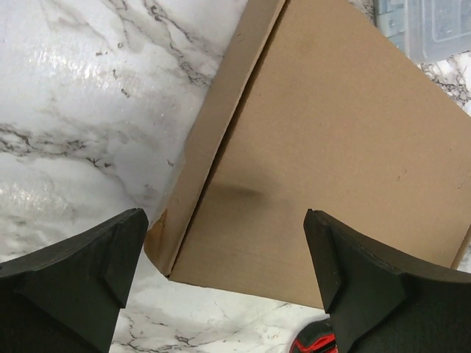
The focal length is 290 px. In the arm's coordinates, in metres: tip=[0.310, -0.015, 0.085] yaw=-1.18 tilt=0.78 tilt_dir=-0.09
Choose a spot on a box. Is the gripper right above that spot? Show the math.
Box: at (341, 130)
Spot straight below the gripper: (219, 212)
Error right in the picture ≈ 0.079 m
Error up in the picture ≈ 0.043 m
Picture right, in the arm's axes = (cos(yaw), sin(yaw)) = (cos(-1.18), sin(-1.18)) = (0.381, -0.925)
Picture up, in the arm's axes = (-sin(yaw), cos(yaw)) = (0.925, 0.381)
Move = error right * picture right + error up * picture up = 0.079 * (0.381, -0.925) + 0.043 * (0.925, 0.381) = (0.070, -0.057) m
New position = tip + move = (0.310, -0.015) + (0.070, -0.057) = (0.380, -0.072) m
Length of the move = sqrt(0.070^2 + (-0.057)^2) = 0.090 m
Lined up (within 0.02 m)? 0.090 >= 0.02, so no
